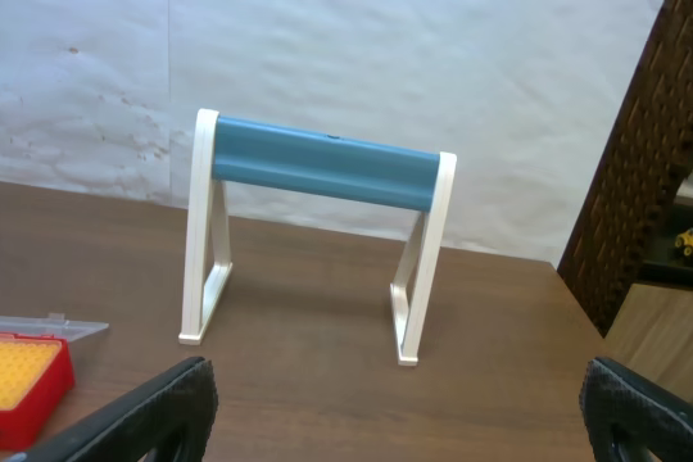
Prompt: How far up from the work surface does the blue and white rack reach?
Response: 26.9 cm

